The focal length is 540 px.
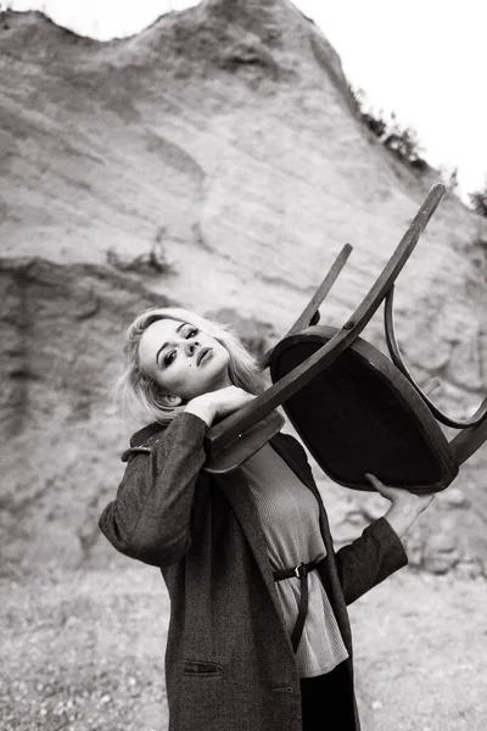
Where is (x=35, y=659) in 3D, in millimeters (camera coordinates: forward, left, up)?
(3146, 1199, -1699)

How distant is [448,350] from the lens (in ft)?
15.4

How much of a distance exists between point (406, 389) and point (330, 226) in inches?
156

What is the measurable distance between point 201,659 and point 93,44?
18.8ft

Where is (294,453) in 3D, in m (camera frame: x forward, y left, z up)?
(1.60, -0.15, -0.26)

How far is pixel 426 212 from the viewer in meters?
1.34

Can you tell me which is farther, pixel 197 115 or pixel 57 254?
pixel 197 115

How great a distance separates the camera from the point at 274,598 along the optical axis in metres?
1.26

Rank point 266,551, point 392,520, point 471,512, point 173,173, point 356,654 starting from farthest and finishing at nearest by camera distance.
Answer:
point 173,173, point 471,512, point 356,654, point 392,520, point 266,551

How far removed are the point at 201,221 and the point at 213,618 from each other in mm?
4057

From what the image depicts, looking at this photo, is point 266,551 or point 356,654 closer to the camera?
point 266,551

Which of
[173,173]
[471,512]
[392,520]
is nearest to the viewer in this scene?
[392,520]

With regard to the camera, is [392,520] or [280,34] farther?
[280,34]

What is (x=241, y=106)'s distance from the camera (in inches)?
211

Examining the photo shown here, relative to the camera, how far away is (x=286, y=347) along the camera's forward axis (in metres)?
1.46

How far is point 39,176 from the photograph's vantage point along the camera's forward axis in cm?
470

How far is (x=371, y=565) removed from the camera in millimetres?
1557

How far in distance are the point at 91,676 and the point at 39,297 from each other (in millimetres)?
2767

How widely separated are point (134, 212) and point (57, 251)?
2.61ft

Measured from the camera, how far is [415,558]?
406 centimetres

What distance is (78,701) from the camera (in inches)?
113

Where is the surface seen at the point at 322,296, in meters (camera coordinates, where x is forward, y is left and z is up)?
(1.72, -0.25, 0.22)

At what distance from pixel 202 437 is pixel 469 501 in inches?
146
